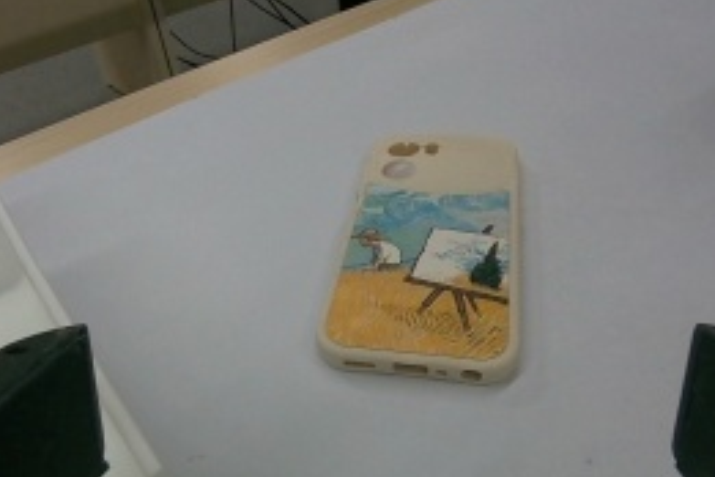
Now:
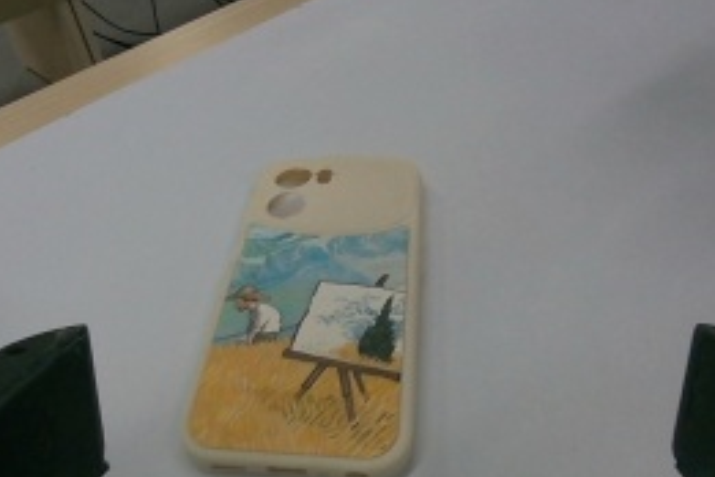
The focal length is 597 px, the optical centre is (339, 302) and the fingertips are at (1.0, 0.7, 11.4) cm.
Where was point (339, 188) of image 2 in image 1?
[445, 158]
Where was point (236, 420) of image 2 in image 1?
[367, 327]
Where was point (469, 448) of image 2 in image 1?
[568, 363]
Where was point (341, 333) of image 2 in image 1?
[454, 266]
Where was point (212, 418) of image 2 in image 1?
[345, 324]
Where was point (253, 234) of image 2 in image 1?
[371, 190]
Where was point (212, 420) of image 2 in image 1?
[345, 326]
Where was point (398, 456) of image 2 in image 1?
[508, 360]
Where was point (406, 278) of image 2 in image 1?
[509, 229]
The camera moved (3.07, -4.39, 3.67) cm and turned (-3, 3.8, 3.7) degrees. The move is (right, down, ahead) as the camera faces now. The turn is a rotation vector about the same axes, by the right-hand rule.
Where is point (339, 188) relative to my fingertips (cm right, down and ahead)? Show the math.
Same point in image 1: (445, 158)
Lens distortion: small
Without the rotation = (445, 158) rotated by (3, -3.8, -3.7) degrees = (395, 121)
Disparity in y = 121 − 188 = -67 px
Pixels from centre = 121 − 302 = -181 px
Depth = (focal length × move down − pixels from centre × move ahead) / disparity = (597 × (-4.39) − (-181) × 3.67) / (-67) = (-2620.83 − (-664.27)) / (-67) = -1956.56 / (-67) = 29.2 cm
Right of the camera = (x − centre x) × depth / focal length = (339 − 339) × 29.2 / 597 = 0.0 cm
Down from the camera = (y − centre y) × depth / focal length = (188 − 302) × 29.2 / 597 = -5.6 cm
Offset = (right, down, depth) − fingertips = (0.0, -5.6, 29.2) − (1.0, 0.7, 11.4) = (-1.0, -6.3, 17.8) cm
Would closing now pinch that exact spot? no
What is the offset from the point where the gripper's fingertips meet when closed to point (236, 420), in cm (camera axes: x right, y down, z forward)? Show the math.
Same point in image 1: (367, 327)
Lens distortion: small
Without the rotation = (367, 327) rotated by (3, -3.8, -3.7) degrees = (328, 295)
Disparity in y = 295 − 420 = -125 px
Pixels from centre = 295 − 302 = -7 px
Depth = (focal length × move down − pixels from centre × move ahead) / disparity = (597 × (-4.39) − (-7) × 3.67) / (-125) = (-2620.83 − (-25.69)) / (-125) = -2595.14 / (-125) = 20.8 cm
Right of the camera = (x − centre x) × depth / focal length = (236 − 339) × 20.8 / 597 = -3.6 cm
Down from the camera = (y − centre y) × depth / focal length = (420 − 302) × 20.8 / 597 = 4.1 cm
Offset = (right, down, depth) − fingertips = (-3.6, 4.1, 20.8) − (1.0, 0.7, 11.4) = (-4.6, 3.4, 9.4) cm
Would closing now pinch that exact spot? no
